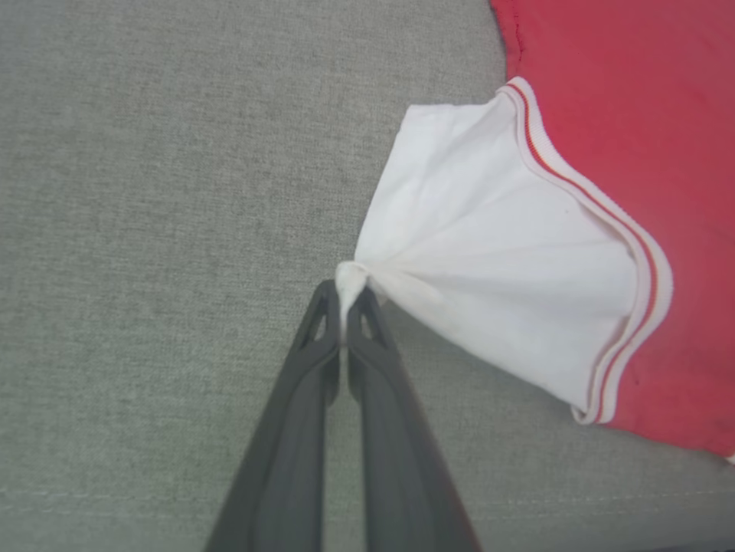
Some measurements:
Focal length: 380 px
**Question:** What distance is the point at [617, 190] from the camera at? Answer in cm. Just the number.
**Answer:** 17.8

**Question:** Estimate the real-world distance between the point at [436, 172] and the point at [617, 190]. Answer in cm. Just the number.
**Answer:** 9.3

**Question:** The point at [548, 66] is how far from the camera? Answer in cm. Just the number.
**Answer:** 20.1

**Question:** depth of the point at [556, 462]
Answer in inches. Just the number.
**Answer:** 5.7

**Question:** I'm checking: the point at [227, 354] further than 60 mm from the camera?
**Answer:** yes

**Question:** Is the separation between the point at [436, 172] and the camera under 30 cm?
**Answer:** yes

